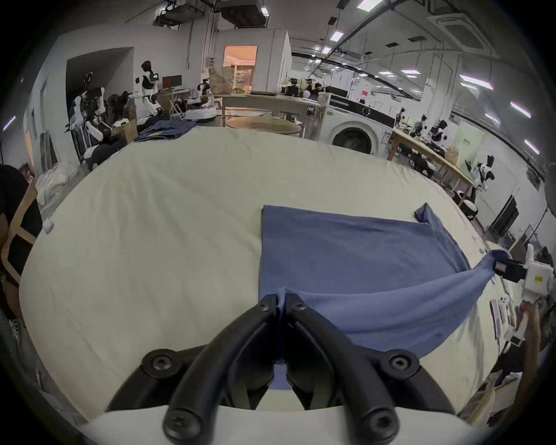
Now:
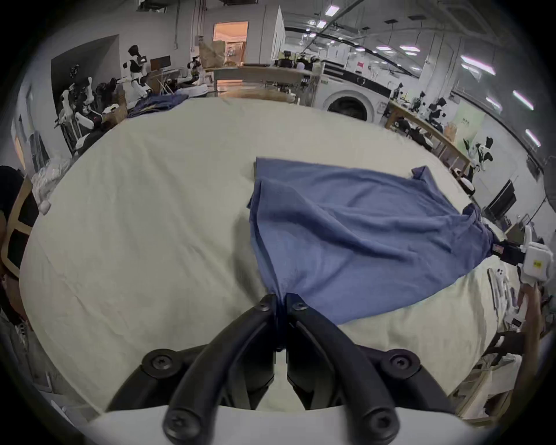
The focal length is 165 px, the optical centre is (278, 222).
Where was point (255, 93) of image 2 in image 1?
[261, 121]
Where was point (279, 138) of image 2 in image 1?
[286, 183]
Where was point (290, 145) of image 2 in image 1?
[296, 192]
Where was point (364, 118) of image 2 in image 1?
[368, 148]
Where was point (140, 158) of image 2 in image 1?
[144, 195]
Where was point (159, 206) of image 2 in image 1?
[164, 259]
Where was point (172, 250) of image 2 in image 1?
[179, 310]
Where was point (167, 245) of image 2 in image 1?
[173, 304]
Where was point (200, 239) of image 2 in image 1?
[207, 302]
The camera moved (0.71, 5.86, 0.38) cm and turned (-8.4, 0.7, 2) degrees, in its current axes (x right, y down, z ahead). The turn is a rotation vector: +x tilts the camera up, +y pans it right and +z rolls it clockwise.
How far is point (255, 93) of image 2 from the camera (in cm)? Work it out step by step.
Match in image 1: (261, 121)
Lens distortion: too large to triangulate
Depth by eye ≈ 134.4 cm
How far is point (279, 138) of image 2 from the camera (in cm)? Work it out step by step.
Match in image 1: (286, 183)
Lens distortion: too large to triangulate
Depth by eye ≈ 39.5 cm
